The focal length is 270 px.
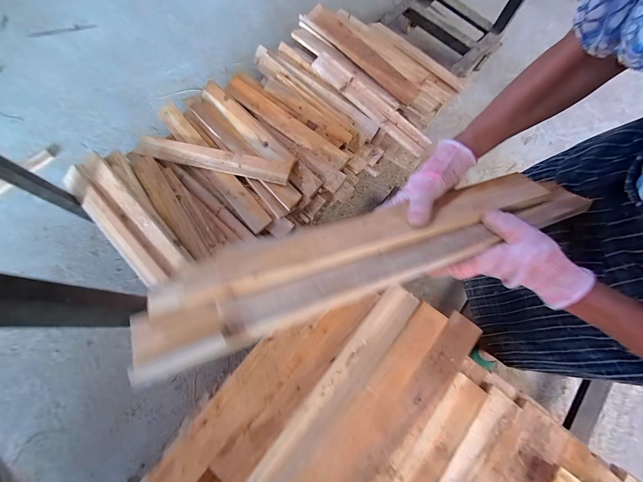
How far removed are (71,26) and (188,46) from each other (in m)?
0.58

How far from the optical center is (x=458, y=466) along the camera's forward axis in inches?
17.66

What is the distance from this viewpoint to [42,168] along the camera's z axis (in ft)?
3.74

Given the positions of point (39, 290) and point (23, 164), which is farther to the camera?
point (23, 164)

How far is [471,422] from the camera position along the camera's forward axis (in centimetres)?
46.4

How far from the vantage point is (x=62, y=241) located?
1.07 metres

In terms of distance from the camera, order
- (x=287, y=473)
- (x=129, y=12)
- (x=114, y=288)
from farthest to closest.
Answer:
1. (x=129, y=12)
2. (x=114, y=288)
3. (x=287, y=473)

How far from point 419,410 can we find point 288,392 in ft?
0.74

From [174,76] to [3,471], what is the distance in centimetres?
160.6

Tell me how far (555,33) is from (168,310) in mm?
2299

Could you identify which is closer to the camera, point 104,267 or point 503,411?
point 503,411

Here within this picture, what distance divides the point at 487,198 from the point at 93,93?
1.63m

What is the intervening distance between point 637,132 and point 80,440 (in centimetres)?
152.7

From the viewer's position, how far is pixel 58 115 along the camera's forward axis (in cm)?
119.6

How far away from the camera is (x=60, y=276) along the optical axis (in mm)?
998

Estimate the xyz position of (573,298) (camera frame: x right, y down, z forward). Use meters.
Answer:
(0.289, 0.066, 0.313)

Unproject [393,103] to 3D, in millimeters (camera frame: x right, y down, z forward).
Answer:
(229, -434, 863)

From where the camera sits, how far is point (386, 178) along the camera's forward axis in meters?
1.19

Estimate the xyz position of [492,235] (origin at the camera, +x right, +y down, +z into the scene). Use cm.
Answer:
(22.1, -0.7, 35.2)

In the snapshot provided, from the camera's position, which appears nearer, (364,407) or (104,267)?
(364,407)

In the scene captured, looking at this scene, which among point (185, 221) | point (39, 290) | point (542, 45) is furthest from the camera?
point (542, 45)

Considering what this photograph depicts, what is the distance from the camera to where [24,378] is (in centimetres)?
94.0

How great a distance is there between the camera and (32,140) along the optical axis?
1208 mm
